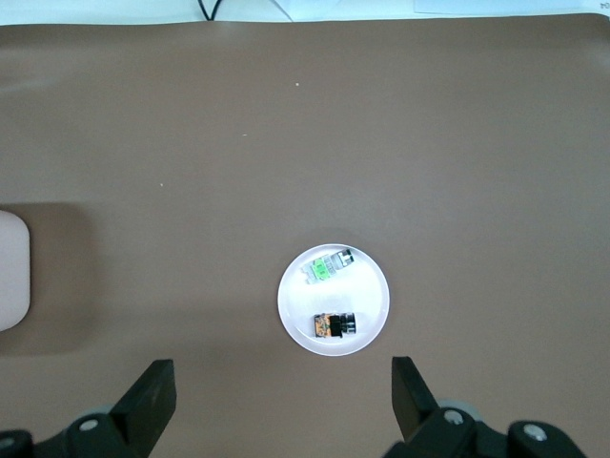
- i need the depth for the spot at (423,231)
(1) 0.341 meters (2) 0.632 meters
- (2) 0.632 meters
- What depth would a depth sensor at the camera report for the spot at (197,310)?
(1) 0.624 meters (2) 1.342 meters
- (1) 0.624 meters
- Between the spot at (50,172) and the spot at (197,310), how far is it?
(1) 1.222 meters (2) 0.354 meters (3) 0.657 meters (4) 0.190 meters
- (2) 0.354 meters
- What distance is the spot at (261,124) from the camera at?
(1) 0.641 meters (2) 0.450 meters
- (1) 0.641 meters
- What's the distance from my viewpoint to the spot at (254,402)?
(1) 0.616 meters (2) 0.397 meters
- (1) 0.616 meters
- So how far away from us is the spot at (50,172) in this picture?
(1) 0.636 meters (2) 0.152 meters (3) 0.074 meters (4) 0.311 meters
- (1) 0.636 meters
